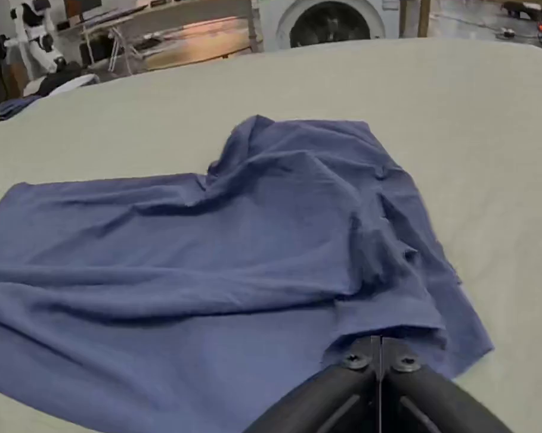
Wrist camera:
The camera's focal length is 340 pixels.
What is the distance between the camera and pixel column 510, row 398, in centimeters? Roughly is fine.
Approximately 15 cm
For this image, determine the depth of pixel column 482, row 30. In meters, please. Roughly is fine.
Approximately 3.44 m
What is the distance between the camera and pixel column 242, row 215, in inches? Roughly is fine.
Approximately 13 in
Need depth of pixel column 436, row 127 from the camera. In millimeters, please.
Approximately 401 mm
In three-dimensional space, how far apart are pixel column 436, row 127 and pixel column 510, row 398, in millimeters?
Approximately 355 mm
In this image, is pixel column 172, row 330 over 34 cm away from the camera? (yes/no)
No
